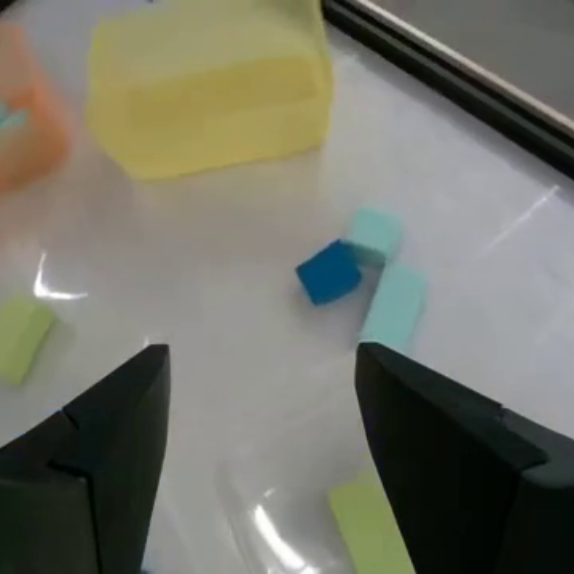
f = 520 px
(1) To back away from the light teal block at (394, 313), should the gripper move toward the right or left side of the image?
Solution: left
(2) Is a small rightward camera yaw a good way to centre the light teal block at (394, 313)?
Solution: yes
